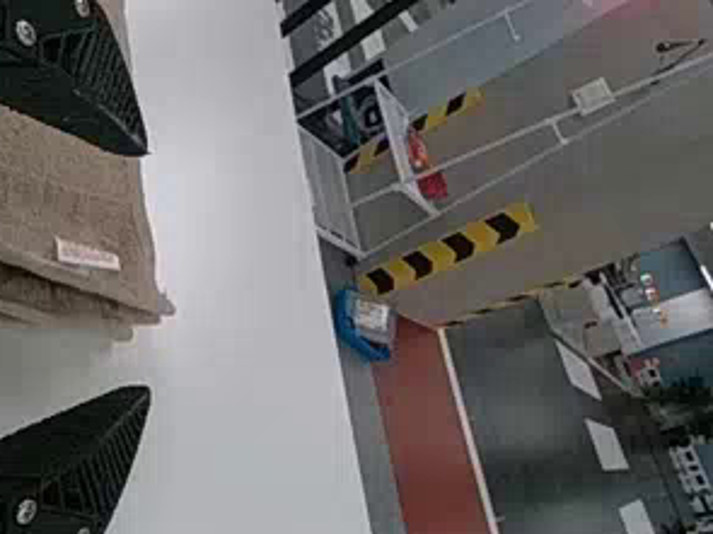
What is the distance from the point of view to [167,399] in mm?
267

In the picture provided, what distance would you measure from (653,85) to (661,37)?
0.31m

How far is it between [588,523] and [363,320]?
11.295 ft

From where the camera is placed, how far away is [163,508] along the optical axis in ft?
0.79

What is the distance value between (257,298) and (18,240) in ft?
0.55

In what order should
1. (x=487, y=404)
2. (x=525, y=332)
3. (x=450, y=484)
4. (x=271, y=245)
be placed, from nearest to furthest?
(x=271, y=245)
(x=450, y=484)
(x=487, y=404)
(x=525, y=332)

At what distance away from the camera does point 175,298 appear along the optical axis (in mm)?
298

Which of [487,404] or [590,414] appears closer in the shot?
[487,404]

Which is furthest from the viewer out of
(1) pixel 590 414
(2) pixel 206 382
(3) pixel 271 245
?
(1) pixel 590 414

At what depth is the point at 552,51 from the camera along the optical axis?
215.4cm

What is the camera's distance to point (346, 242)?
2.23 meters

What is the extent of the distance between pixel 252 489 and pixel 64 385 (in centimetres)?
12.0

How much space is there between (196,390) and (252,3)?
44.4cm

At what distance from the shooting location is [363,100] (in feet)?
8.69

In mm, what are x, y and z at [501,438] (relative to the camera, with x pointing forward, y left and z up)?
(3366, -928, -1101)

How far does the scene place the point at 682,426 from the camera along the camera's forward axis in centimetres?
1234.2

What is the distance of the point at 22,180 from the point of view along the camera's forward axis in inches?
9.02

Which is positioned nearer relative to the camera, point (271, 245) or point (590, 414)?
point (271, 245)

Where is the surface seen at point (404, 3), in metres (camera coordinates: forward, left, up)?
(2.028, -0.186, 1.021)

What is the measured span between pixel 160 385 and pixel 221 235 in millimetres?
123

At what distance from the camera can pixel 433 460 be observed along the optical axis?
2.46 metres

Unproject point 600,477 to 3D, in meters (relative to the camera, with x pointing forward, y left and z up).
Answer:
(5.406, -2.514, -2.169)

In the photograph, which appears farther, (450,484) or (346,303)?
(450,484)
